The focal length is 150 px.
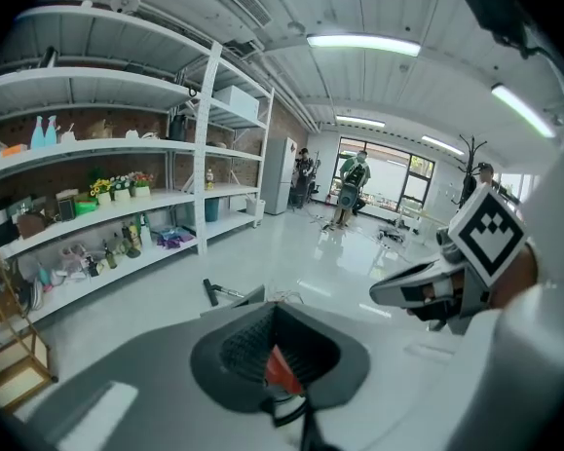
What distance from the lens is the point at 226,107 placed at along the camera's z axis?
3.530 ft

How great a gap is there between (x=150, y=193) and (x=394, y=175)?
6124 mm

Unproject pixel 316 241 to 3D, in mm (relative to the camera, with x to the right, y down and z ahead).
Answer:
(491, 222, 2085)

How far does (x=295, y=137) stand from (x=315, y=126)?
76.1cm

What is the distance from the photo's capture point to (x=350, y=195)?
2.549 meters

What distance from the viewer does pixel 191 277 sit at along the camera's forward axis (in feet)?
3.321

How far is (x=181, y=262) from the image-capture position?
1.137m

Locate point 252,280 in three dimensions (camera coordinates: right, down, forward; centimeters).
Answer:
(-23.7, 44.3, 113.4)

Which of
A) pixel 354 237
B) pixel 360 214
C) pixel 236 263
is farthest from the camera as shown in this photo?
pixel 360 214

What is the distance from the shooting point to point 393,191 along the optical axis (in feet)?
14.515

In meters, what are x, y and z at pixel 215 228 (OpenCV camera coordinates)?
(-0.719, 0.027, 1.515)

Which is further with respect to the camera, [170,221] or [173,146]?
[170,221]

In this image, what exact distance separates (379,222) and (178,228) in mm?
5006

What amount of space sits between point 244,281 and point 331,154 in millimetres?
5010

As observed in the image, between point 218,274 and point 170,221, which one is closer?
point 218,274

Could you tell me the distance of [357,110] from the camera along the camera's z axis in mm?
2985

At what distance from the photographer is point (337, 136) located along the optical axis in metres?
4.452

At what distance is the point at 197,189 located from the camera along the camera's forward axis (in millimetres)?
1105

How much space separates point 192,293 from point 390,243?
324.0 cm

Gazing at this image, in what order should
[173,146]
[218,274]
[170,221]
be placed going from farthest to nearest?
[170,221]
[218,274]
[173,146]

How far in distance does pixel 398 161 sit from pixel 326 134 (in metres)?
2.619

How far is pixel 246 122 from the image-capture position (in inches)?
60.06

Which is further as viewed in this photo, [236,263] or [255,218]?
[255,218]
